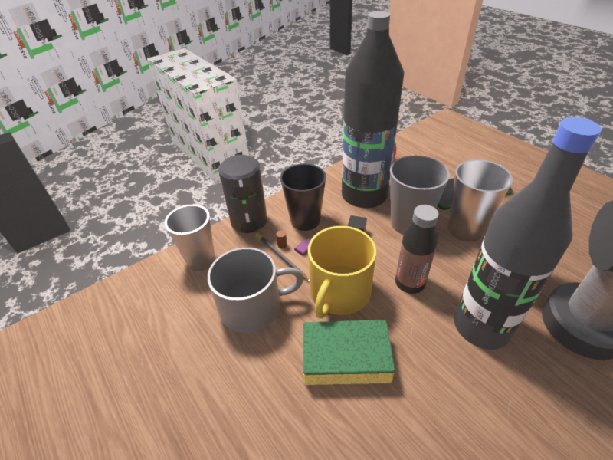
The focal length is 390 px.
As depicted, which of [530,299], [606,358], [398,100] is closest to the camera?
[530,299]

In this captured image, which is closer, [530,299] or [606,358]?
[530,299]

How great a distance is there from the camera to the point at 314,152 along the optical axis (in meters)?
2.559

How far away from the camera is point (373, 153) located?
0.641m

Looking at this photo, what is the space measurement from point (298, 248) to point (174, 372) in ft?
0.852

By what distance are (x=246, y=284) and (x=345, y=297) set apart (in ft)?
0.528

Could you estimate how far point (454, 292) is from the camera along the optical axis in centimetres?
58.0

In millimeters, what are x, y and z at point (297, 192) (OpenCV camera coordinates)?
(-14, -59, 613)

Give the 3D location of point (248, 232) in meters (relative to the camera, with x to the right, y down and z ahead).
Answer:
(-0.100, 0.005, 0.681)

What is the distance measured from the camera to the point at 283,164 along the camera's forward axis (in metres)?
2.478

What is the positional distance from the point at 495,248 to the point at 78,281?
192.7 cm

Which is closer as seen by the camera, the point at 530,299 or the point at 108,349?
the point at 530,299

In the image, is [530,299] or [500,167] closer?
[530,299]

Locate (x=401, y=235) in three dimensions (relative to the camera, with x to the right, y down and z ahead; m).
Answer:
(0.160, 0.010, 0.668)

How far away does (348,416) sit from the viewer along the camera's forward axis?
18.07 inches

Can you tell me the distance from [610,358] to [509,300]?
178 mm

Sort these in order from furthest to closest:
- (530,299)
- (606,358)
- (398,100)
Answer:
(398,100)
(606,358)
(530,299)

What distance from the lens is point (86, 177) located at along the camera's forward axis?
2.456 metres

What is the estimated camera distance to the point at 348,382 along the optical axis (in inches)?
19.01

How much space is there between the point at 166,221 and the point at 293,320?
233 mm

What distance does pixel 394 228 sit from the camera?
679mm

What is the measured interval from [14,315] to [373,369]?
1865 millimetres

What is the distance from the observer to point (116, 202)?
2269mm
